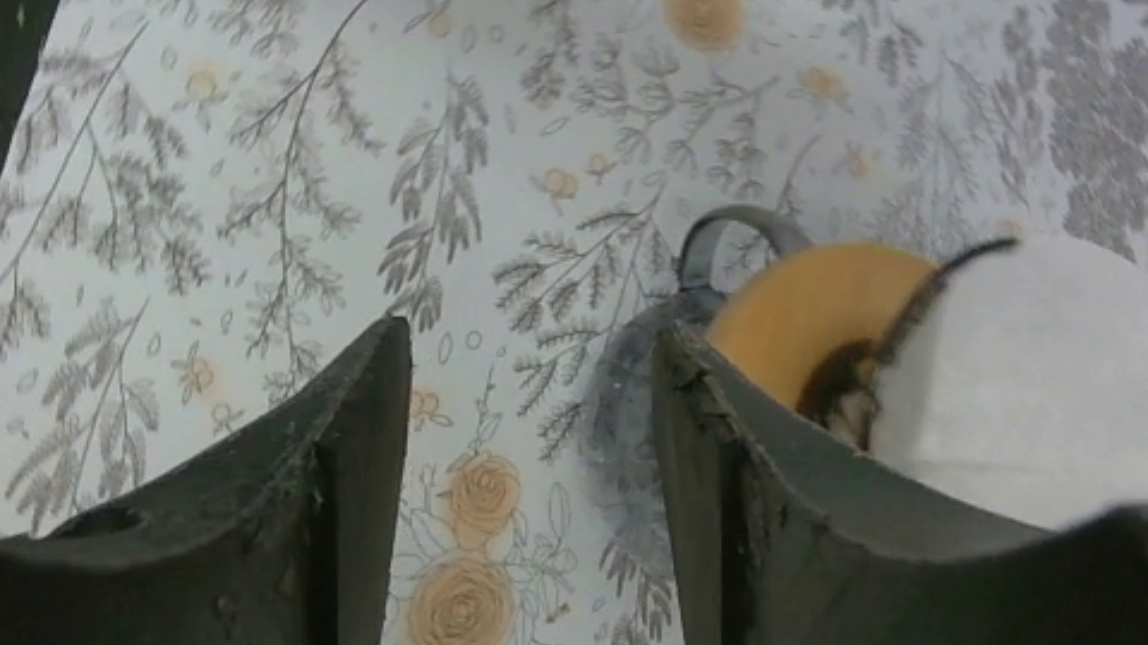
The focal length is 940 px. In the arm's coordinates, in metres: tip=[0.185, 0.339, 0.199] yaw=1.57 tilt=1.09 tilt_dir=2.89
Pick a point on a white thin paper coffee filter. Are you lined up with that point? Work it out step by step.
White thin paper coffee filter: at (1065, 392)
Going straight down, the gripper lands at: (293, 362)
Gap right in the image: about 0.142 m
Gap up in the image: about -0.010 m
Image right, in the arm's axes = (cos(yaw), sin(yaw)) = (cos(1.57), sin(1.57)) = (0.001, 1.000)
Image up, in the arm's axes = (-sin(yaw), cos(yaw)) = (-1.000, 0.001)
Move = gap right * image right + gap up * image up = 0.142 * (0.001, 1.000) + (-0.010) * (-1.000, 0.001) = (0.010, 0.142) m
New position = tip + move = (0.185, 0.339) + (0.010, 0.142) = (0.195, 0.481) m
Distance to move = sqrt(0.010^2 + 0.142^2) = 0.142 m
Lined up (within 0.02 m)? 0.142 >= 0.02, so no
